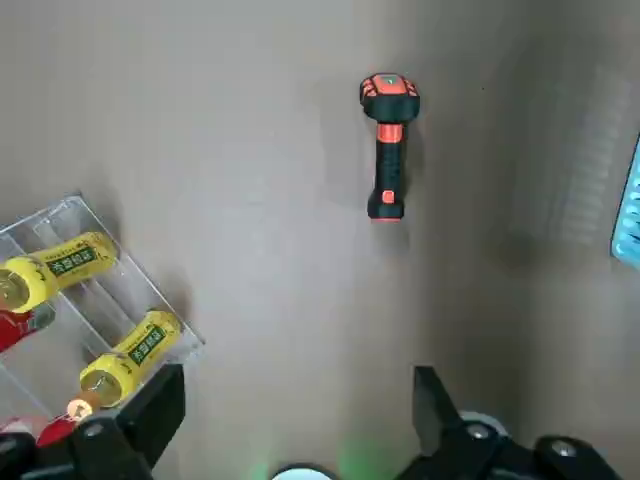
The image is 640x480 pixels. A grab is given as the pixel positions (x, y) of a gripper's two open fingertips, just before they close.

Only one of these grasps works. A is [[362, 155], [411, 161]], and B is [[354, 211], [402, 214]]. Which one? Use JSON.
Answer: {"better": "A", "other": "off_balance"}

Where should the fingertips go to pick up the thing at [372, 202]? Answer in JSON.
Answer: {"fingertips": [[367, 147], [407, 147]]}

